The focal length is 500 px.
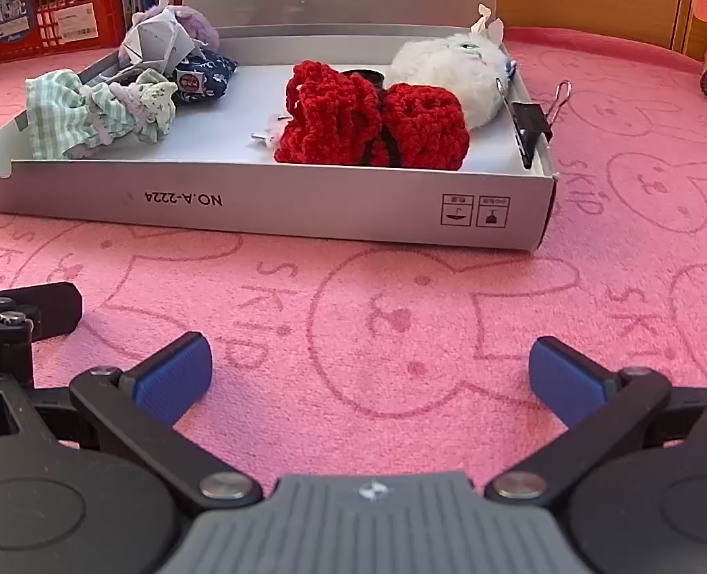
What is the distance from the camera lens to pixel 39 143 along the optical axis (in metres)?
0.22

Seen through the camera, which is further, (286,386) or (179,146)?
(179,146)

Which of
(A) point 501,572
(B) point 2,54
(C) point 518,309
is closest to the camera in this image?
(A) point 501,572

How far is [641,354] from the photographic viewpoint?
156 millimetres

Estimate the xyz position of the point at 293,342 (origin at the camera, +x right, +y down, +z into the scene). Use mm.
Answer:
(-20, 19, 167)

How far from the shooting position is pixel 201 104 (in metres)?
0.31

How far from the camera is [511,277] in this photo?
0.619 ft

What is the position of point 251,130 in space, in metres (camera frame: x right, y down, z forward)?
(-0.060, -0.090, 0.280)

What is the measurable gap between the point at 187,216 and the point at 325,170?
6.7 centimetres

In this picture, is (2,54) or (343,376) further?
(2,54)

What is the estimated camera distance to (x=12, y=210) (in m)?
0.23

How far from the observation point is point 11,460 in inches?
2.24

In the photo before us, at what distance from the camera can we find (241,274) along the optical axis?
191 millimetres

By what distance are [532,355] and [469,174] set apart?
0.07m

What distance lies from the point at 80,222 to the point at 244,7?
0.32m

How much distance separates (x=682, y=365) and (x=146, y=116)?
287mm

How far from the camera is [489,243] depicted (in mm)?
194

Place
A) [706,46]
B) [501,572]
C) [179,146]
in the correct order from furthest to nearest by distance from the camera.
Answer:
[706,46] > [179,146] > [501,572]

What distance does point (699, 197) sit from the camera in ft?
0.74

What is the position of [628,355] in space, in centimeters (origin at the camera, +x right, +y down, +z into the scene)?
(9.5, 2.6, 15.7)

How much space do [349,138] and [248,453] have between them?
13.4 cm

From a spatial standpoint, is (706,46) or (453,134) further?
(706,46)

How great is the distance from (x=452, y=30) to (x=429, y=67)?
101 mm
